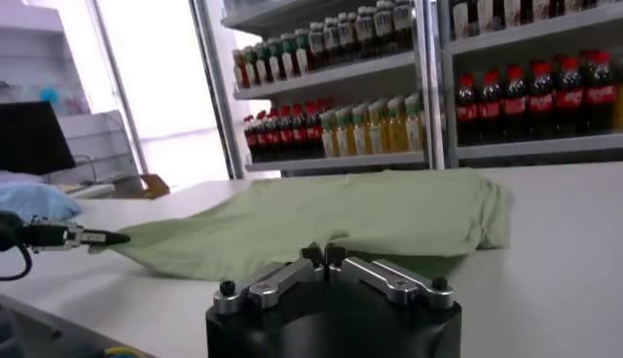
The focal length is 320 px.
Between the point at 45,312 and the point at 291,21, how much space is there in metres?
1.61

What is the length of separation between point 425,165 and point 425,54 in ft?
1.21

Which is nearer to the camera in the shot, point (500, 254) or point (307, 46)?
point (500, 254)

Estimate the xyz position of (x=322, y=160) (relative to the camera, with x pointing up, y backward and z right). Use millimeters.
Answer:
(98, -1392, 33)

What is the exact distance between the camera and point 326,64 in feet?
4.38

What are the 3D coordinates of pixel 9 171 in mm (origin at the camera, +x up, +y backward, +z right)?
(47, -1340, -1278)

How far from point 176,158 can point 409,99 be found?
7.601 ft

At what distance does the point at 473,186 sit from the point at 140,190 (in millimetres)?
3268

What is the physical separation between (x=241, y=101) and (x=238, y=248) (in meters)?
2.04

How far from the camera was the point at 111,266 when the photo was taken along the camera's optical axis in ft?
1.72

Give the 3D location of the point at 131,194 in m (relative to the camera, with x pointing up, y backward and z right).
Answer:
(-0.108, -3.088, -1.761)

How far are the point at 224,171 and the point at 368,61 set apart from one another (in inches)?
69.40

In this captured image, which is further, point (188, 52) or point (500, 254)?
point (188, 52)

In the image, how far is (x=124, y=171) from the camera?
318.9 centimetres

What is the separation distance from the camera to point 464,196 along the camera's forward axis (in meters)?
0.51

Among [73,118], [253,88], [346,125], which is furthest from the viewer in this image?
[73,118]

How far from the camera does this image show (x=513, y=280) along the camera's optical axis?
0.31 m

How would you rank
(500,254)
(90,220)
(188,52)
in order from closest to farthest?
(500,254) → (90,220) → (188,52)

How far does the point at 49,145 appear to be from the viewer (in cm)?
149.4

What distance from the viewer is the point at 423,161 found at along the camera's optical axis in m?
1.15

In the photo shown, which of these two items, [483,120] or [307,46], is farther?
[307,46]

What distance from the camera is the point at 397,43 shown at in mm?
1189

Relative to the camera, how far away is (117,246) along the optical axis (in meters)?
0.48
